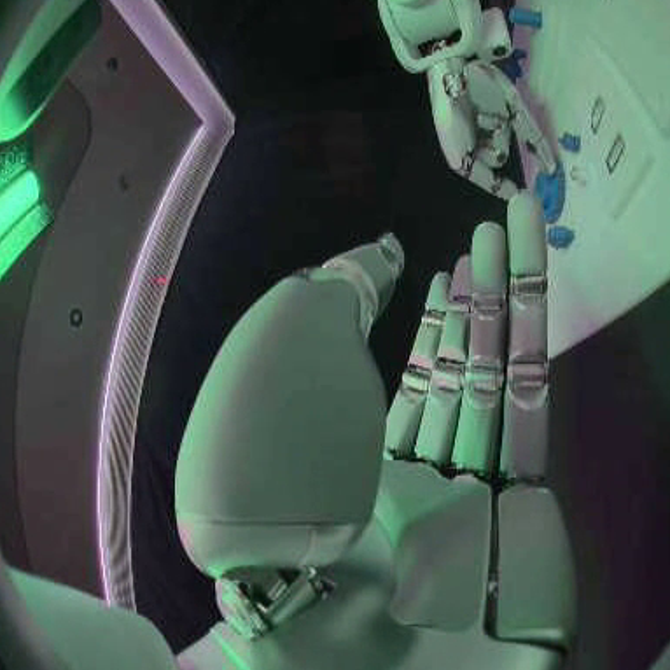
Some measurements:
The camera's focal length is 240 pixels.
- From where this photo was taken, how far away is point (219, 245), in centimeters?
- 122.8 cm
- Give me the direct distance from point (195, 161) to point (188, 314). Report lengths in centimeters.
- 95.3 cm
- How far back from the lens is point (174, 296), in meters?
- 1.351 m
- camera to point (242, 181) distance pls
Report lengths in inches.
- 50.1 in
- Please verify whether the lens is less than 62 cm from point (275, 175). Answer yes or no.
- no
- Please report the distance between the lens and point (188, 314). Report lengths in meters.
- 1.244 m
